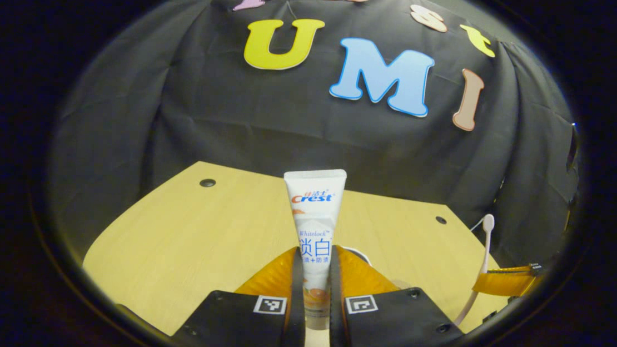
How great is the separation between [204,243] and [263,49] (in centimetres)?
69.8

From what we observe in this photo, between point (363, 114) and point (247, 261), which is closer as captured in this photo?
point (247, 261)

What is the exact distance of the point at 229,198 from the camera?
512 millimetres

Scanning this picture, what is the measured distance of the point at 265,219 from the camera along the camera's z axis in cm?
45.7

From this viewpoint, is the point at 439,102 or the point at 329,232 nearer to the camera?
the point at 329,232

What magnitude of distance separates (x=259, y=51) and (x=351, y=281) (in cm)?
72.0

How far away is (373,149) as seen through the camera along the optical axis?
23.38 inches

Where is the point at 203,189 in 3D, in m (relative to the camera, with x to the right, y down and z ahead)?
(-0.353, 0.060, 0.520)

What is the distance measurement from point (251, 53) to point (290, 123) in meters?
0.35

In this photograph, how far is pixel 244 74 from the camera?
533mm

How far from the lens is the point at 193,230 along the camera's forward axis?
35.0 cm

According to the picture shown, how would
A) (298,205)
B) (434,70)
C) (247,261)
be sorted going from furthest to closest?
1. (434,70)
2. (247,261)
3. (298,205)

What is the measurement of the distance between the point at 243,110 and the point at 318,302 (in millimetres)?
662

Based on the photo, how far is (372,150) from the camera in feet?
1.96

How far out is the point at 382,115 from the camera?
544 millimetres

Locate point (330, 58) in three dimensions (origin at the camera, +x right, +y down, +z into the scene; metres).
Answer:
(0.069, -0.446, 0.487)

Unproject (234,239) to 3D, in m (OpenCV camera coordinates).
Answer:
(-0.174, 0.173, 0.365)

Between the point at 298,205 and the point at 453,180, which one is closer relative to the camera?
the point at 298,205

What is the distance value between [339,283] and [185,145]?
2.736 feet

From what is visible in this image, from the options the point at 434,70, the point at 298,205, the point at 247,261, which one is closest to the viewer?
the point at 298,205

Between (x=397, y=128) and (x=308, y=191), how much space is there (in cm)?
58.9

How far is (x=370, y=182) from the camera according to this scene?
0.64 metres

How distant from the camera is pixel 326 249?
9.9 centimetres
